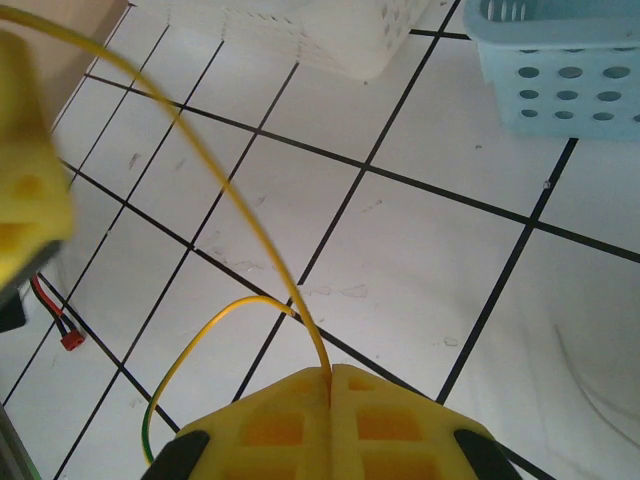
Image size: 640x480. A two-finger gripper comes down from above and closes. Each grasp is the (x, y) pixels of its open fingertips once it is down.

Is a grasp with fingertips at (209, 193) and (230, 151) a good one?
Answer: Yes

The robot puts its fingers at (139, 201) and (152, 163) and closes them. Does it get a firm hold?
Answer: No

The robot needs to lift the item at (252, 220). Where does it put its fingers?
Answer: [[213, 191], [238, 166]]

